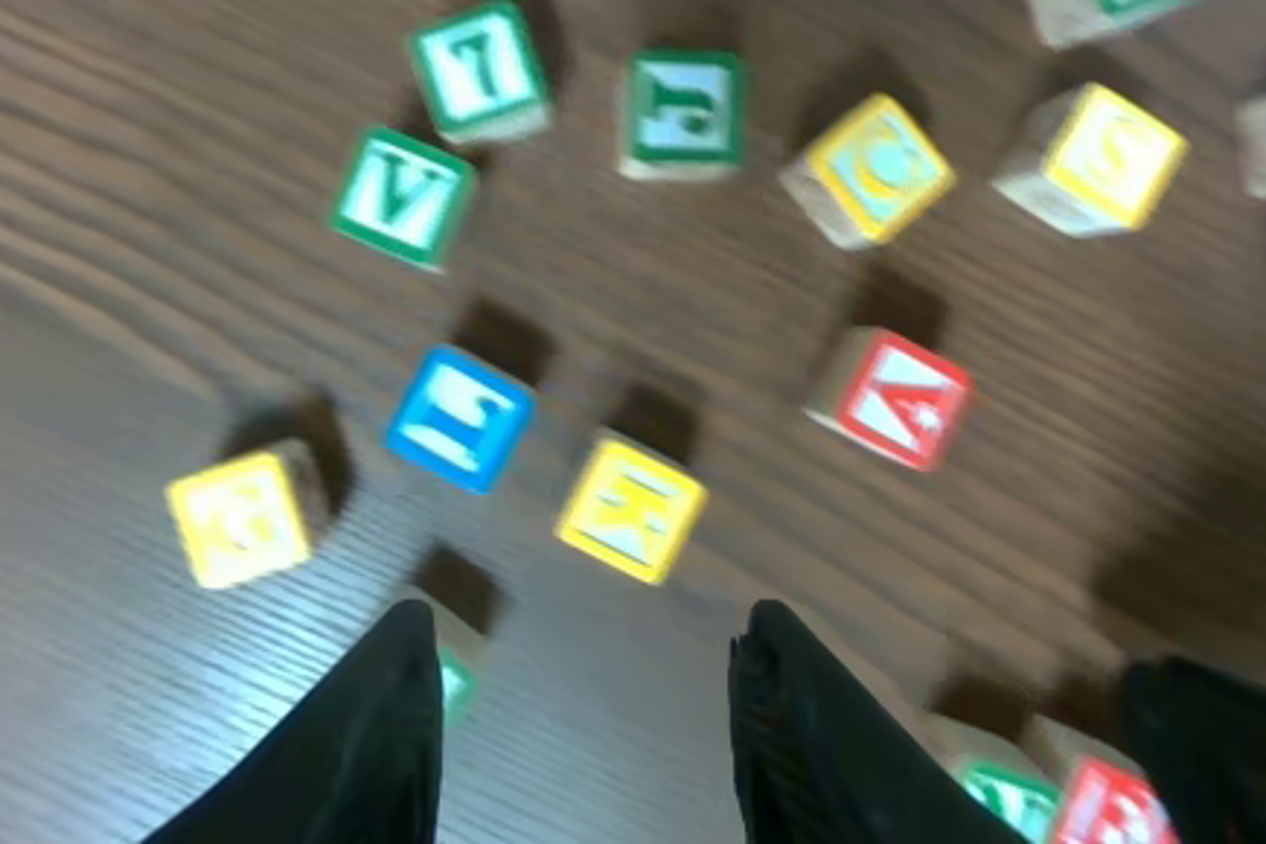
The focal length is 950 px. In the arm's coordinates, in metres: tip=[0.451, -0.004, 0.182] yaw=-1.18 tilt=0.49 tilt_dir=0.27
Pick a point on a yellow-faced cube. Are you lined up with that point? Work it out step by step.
Yellow-faced cube: at (635, 507)
Spot straight below the gripper: (536, 450)
Error right in the picture ≈ 0.026 m
Error up in the picture ≈ -0.012 m
Picture right, in the arm's axes = (cos(yaw), sin(yaw)) = (cos(-1.18), sin(-1.18)) = (0.381, -0.925)
Picture up, in the arm's axes = (-sin(yaw), cos(yaw)) = (0.925, 0.381)
Move = error right × picture right + error up × picture up = 0.026 × (0.381, -0.925) + (-0.012) × (0.925, 0.381) = (-0.001, -0.029) m
Target = tip + move = (0.451, -0.004) + (-0.001, -0.029) = (0.450, -0.033) m
Length of the move = √((-0.001)² + (-0.029)²) = 0.029 m
Lined up (within 0.02 m)? 0.029 ≥ 0.02, so no
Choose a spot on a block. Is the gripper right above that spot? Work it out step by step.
Block: at (868, 176)
Spot straight below the gripper: (536, 450)
Error right in the picture ≈ 0.088 m
Error up in the picture ≈ 0.079 m
Picture right, in the arm's axes = (cos(yaw), sin(yaw)) = (cos(-1.18), sin(-1.18)) = (0.381, -0.925)
Picture up, in the arm's axes = (-sin(yaw), cos(yaw)) = (0.925, 0.381)
Move = error right × picture right + error up × picture up = 0.088 × (0.381, -0.925) + 0.079 × (0.925, 0.381) = (0.107, -0.051) m
Target = tip + move = (0.451, -0.004) + (0.107, -0.051) = (0.558, -0.055) m
Length of the move = √(0.107² + (-0.051)²) = 0.119 m
Lined up (within 0.02 m)? 0.119 ≥ 0.02, so no
